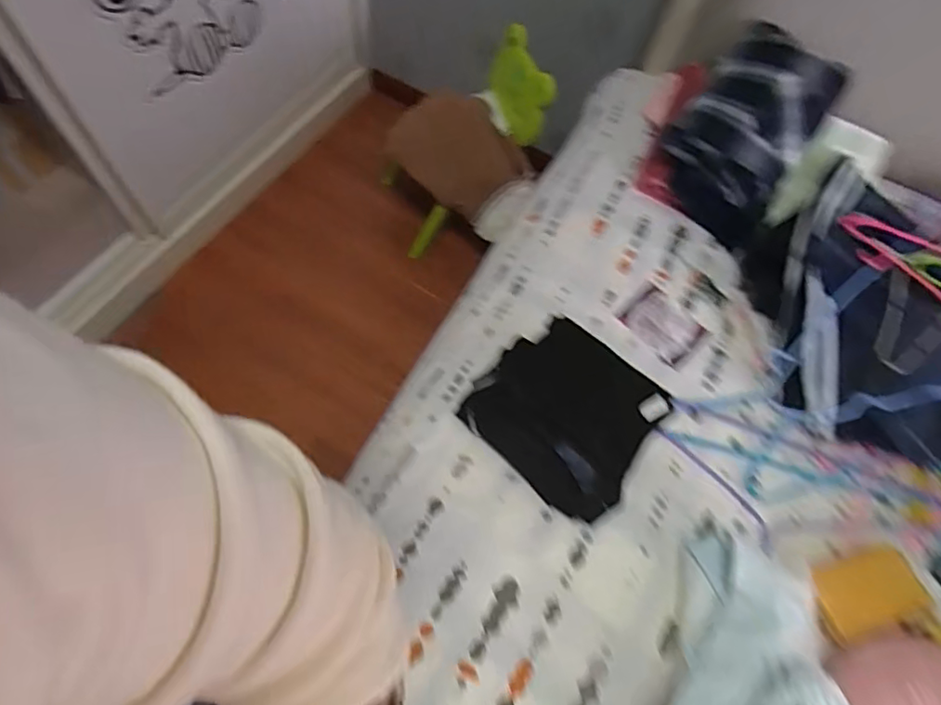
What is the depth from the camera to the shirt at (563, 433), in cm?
70.1
